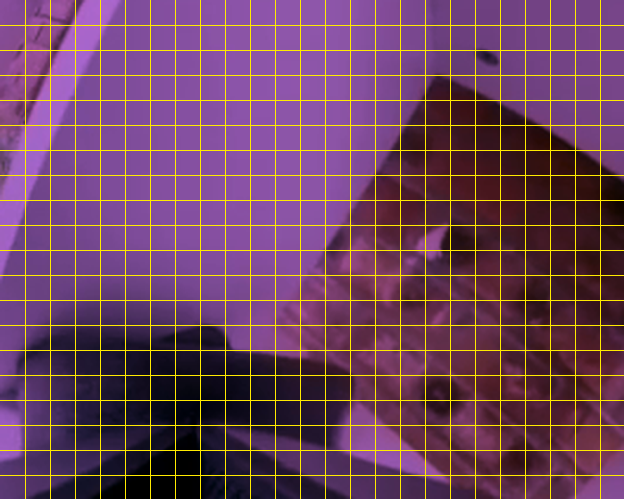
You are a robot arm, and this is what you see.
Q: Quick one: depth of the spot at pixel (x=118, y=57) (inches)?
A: 2.3
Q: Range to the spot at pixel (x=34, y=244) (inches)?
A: 2.5
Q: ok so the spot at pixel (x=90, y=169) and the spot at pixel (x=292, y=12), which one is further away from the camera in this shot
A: spot at pixel (x=292, y=12)
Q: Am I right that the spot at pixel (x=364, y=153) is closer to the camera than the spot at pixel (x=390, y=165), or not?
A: yes
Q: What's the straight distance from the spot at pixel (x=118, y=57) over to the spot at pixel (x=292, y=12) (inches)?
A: 2.2
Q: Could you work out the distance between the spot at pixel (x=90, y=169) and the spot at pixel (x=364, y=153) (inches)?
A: 6.9
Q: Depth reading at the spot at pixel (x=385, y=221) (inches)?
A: 13.5
